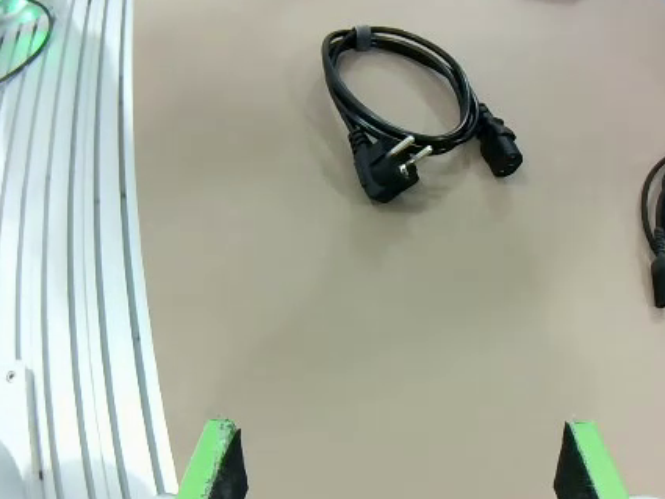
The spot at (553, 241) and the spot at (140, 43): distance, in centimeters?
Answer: 38.9
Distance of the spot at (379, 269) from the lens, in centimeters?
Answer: 34.1
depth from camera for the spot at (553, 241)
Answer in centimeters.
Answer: 35.2
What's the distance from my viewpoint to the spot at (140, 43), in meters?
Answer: 0.475
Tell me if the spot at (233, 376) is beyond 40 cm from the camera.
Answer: No.
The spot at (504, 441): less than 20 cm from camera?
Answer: No.
